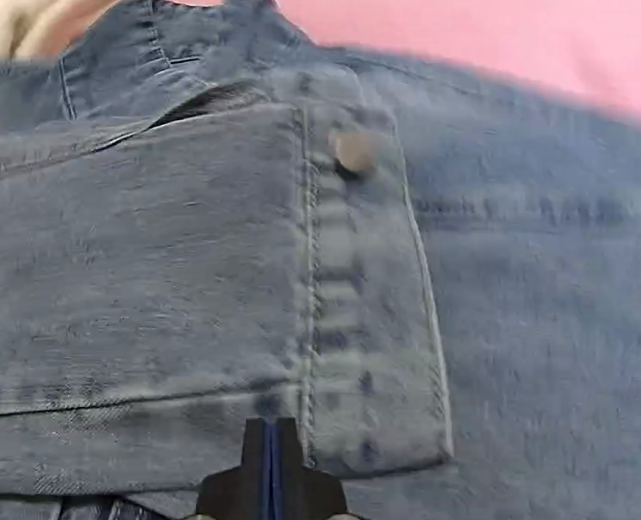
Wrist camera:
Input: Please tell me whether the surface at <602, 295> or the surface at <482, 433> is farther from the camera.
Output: the surface at <602, 295>
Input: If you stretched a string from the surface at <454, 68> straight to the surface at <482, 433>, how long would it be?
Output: 206 millimetres
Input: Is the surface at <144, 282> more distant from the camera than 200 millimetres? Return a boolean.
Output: false
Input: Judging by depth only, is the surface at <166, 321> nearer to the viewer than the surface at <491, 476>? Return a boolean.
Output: false
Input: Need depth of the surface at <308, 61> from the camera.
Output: 251 millimetres
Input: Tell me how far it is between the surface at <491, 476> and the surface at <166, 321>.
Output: 110 millimetres
